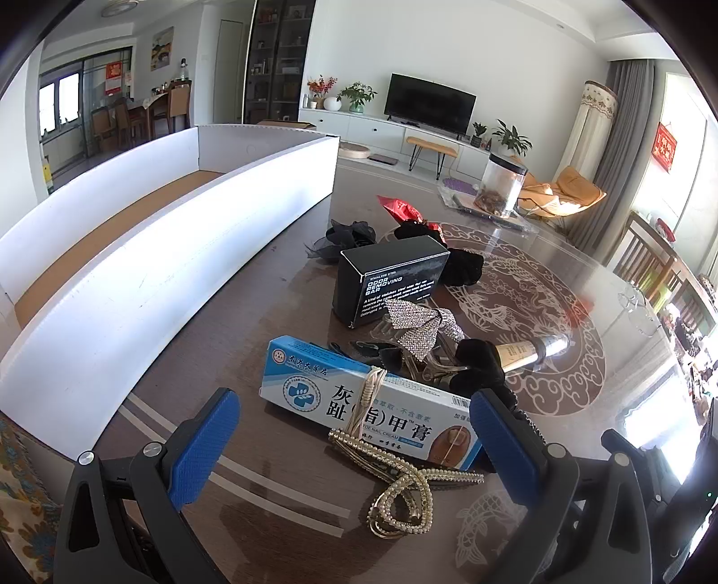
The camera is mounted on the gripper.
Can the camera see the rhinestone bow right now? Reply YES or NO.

YES

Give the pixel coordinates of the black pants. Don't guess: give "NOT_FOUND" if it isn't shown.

NOT_FOUND

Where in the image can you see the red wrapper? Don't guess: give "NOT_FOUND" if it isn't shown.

(400, 209)

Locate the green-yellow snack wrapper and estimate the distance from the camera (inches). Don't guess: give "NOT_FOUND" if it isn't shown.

NOT_FOUND

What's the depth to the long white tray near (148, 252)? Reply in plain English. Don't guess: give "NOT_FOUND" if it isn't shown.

The distance from the camera to the long white tray near (148, 252) is 5.5 inches.

